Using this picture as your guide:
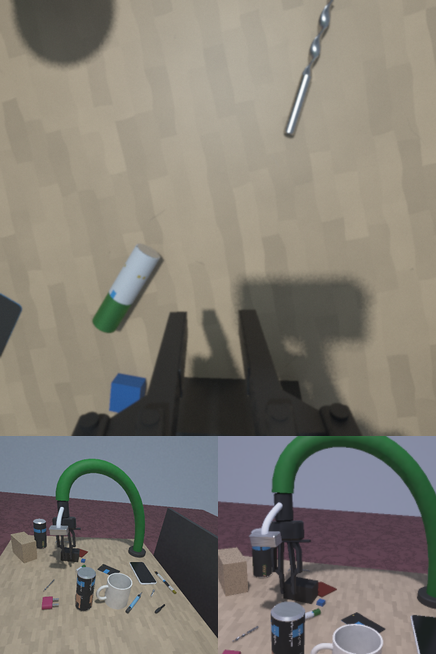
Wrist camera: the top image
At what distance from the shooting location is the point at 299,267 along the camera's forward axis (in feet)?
0.593

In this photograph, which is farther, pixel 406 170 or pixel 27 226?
pixel 27 226

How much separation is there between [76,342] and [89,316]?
0.019 metres

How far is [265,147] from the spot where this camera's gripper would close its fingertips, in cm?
9.1

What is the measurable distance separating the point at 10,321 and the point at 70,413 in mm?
67

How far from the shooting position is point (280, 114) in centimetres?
17.3

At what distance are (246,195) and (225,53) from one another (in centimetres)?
7.3

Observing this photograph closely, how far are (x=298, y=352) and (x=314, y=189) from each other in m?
0.088

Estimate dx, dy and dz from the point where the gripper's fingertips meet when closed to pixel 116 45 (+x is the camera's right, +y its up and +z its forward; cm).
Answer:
(-5.1, 13.2, 4.2)

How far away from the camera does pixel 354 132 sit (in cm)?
17.0

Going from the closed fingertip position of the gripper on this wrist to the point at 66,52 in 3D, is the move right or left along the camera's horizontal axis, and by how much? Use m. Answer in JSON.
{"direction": "left", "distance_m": 0.079}

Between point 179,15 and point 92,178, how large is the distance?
97mm

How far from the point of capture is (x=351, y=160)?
0.172 metres

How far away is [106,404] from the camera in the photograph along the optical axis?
0.204 m

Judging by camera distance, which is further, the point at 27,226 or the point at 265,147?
the point at 27,226

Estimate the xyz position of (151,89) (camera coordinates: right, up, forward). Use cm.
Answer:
(-3.5, 6.7, 18.0)

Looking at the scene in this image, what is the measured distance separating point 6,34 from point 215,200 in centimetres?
14.5

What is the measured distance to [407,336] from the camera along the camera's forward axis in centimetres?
17.8

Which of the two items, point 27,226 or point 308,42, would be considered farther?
point 27,226

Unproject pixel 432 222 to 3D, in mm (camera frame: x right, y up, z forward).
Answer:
(107, -2, 170)

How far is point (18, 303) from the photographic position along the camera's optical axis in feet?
0.666

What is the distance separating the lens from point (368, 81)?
6.56 inches

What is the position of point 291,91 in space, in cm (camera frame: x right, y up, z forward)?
(3.6, 6.3, 17.1)

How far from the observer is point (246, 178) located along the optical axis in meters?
0.179
